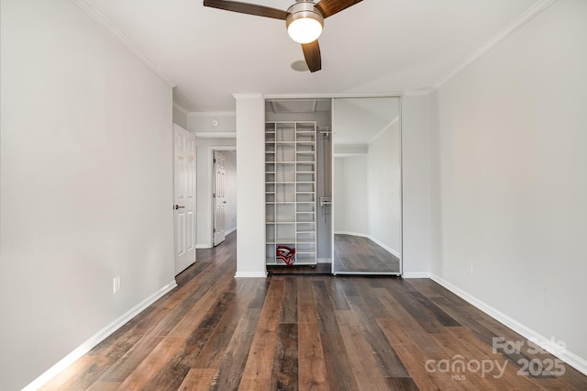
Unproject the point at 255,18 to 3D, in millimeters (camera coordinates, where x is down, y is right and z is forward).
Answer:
(-1394, -300, 2049)

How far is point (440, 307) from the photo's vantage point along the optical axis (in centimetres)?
265

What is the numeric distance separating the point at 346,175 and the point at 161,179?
7.91 ft

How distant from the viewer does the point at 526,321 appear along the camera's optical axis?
81.7 inches

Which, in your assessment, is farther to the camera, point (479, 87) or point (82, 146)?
point (479, 87)

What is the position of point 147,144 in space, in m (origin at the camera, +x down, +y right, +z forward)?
(-0.54, -1.56, 2.78)

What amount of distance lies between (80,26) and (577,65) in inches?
136

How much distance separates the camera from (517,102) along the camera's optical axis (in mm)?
2145

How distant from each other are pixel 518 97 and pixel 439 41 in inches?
32.8

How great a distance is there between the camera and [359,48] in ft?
8.18

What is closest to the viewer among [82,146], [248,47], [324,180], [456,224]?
[82,146]

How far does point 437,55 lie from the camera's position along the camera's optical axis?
8.64 ft

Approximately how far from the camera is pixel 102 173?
2.12 metres

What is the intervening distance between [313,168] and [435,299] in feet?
8.00

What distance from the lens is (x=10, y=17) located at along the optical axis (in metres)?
1.42

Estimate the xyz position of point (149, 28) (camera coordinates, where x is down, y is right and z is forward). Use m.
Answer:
(-1.41, -1.22, 2.20)

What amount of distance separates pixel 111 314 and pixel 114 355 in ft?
1.45

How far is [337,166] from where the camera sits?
3.72m

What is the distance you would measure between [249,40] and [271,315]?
8.39 feet

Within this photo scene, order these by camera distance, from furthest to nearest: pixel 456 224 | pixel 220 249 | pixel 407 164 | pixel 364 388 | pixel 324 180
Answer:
pixel 220 249, pixel 324 180, pixel 407 164, pixel 456 224, pixel 364 388

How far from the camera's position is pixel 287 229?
428 centimetres

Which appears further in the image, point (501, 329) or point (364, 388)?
point (501, 329)

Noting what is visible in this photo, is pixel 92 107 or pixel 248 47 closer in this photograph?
pixel 92 107
